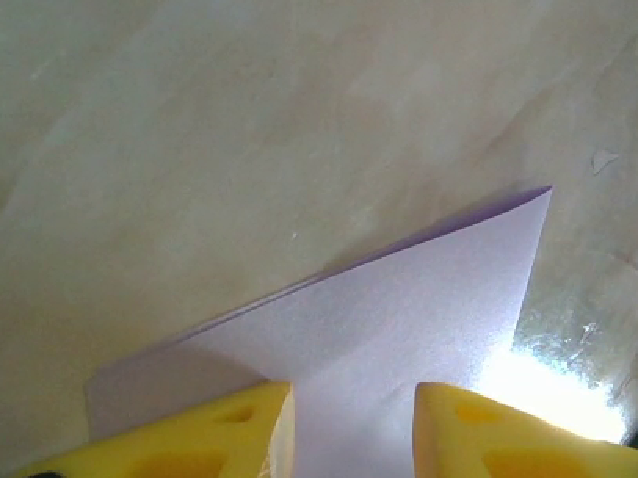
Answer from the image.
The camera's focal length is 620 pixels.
I'm trying to aim at the flat sheet at <389, 307> — tell me the sideways and up/down shift. In millimeters, please. Reply in plain English.
Answer: To center the flat sheet at <389, 307> on the tool axis, the gripper moves 6 mm right and 7 mm up.
Looking down the gripper's axis, how far ahead of the tips is the flat sheet at <389, 307>? In millimeters, please. Reply in plain English.
Answer: Moving straight along its axis, the tool tip reaches the level of the flat sheet at <389, 307> after 17 mm.
